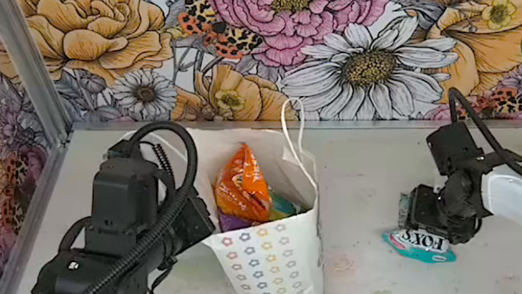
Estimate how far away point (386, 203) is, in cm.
110.7
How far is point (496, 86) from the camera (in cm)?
121.8
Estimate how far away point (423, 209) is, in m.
0.944
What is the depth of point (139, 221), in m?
0.604
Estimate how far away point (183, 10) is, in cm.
106.9
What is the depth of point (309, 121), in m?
1.275
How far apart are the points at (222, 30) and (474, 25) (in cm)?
45.6
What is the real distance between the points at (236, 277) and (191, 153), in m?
0.246
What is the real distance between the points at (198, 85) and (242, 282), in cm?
52.7
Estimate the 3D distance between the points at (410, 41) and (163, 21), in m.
0.448
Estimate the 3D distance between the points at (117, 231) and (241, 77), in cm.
65.4
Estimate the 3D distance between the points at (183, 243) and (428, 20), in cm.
63.6
